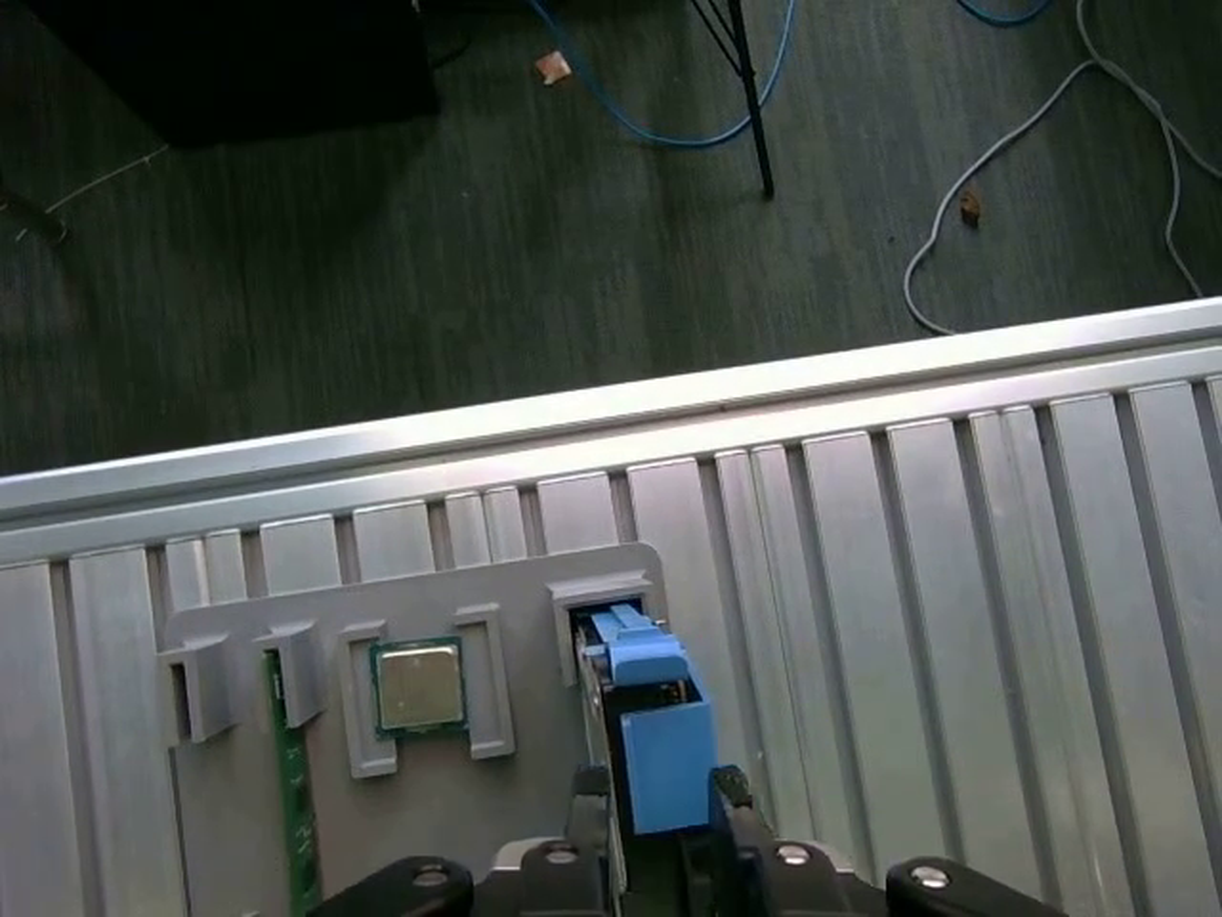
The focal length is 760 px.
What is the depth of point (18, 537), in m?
0.31
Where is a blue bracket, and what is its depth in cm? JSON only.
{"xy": [663, 761], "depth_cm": 16.5}
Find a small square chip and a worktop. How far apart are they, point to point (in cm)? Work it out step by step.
Small square chip: pixel (417, 688), depth ≈ 29.5 cm
Worktop: pixel (955, 572), depth ≈ 33.5 cm
Gap in the image plane ≈ 23.3 cm
Depth gap = 33.5 - 29.5 = 4.0 cm
Straight-line distance = √(gap in the image plane² + depth gap²) = √(23.3² + 4.0²) = 23.6 cm
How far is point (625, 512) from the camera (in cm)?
33.0
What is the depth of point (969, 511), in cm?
33.7
